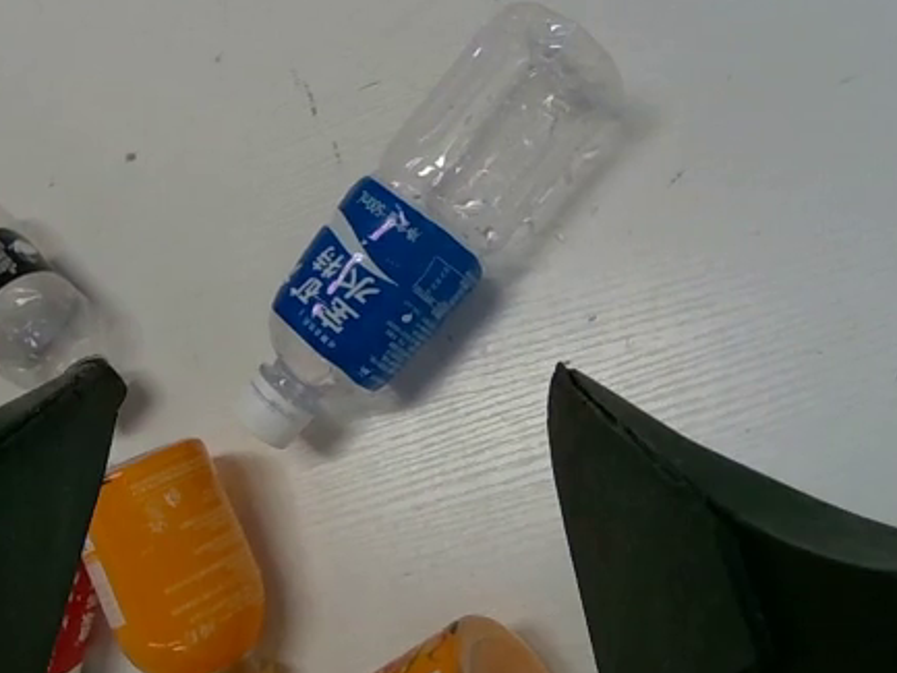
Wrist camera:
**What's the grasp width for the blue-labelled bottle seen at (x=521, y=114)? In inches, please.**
~2.4 in.

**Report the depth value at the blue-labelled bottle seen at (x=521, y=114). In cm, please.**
~34.2 cm.

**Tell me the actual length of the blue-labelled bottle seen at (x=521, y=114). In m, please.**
~0.207 m.

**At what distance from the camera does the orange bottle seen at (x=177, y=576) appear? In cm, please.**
~31.5 cm.

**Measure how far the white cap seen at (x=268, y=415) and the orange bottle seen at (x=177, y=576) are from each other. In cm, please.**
~7.2 cm.

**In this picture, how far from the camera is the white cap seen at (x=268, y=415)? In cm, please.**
~33.5 cm.

